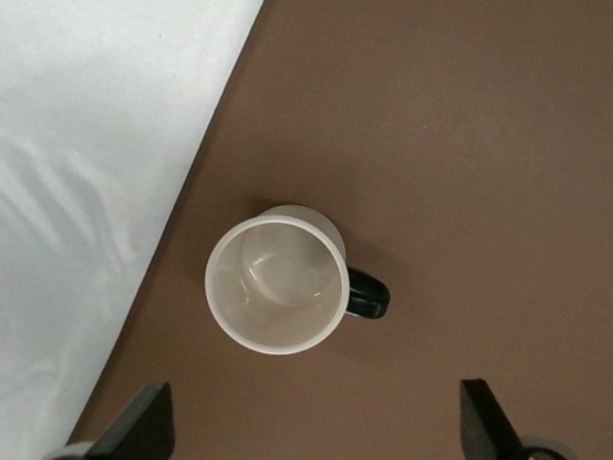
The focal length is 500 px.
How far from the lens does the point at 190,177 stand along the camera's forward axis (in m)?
0.41

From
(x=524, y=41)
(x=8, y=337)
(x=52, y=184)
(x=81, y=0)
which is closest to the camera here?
(x=524, y=41)

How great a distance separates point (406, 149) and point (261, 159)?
117mm

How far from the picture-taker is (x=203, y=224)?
419 mm

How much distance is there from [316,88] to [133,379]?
295 mm

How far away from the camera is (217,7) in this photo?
0.38 m

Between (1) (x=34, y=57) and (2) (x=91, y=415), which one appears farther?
(2) (x=91, y=415)

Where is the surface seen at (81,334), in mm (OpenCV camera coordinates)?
(-191, 89, 445)

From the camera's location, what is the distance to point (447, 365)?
1.366ft

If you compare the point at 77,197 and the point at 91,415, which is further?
the point at 91,415

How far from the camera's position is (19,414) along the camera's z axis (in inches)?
18.30

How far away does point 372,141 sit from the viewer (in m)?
0.39

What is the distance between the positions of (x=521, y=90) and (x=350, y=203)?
0.528 feet

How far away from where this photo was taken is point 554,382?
40.8 centimetres

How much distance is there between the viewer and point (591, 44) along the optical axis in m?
0.36

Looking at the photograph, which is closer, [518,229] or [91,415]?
[518,229]

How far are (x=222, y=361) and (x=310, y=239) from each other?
0.433ft

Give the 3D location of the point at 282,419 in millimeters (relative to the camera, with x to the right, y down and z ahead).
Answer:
(-20, 164, 442)

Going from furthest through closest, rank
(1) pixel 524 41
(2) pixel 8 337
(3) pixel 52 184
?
(2) pixel 8 337
(3) pixel 52 184
(1) pixel 524 41

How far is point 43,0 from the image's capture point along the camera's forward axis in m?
0.40

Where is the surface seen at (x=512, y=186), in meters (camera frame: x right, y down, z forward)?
(0.164, -0.034, 0.384)

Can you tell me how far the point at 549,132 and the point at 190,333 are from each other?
33.8 cm

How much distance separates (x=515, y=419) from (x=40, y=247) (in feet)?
1.41
